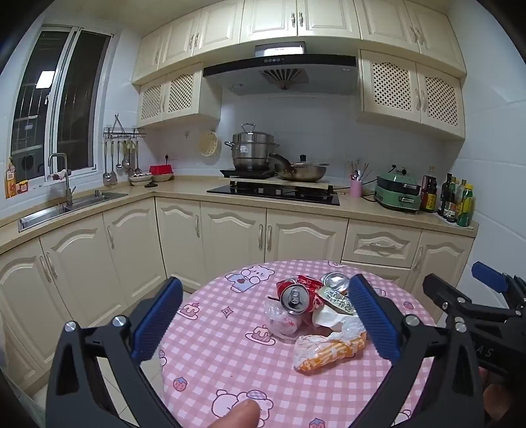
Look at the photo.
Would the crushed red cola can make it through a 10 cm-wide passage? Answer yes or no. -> yes
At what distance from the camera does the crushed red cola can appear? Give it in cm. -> 32.0
